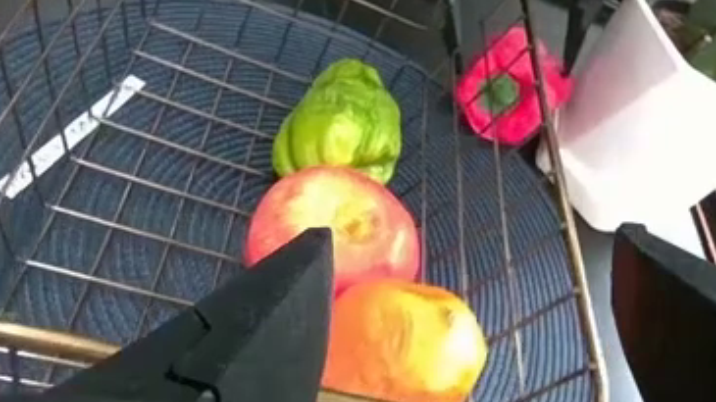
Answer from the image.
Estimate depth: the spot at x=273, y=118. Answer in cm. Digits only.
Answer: 38.3
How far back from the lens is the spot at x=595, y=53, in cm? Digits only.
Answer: 41.6
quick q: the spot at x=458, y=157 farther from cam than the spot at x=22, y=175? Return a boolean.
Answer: true
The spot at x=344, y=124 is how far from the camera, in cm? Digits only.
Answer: 31.3
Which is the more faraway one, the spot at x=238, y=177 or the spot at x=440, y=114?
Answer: spot at x=440, y=114
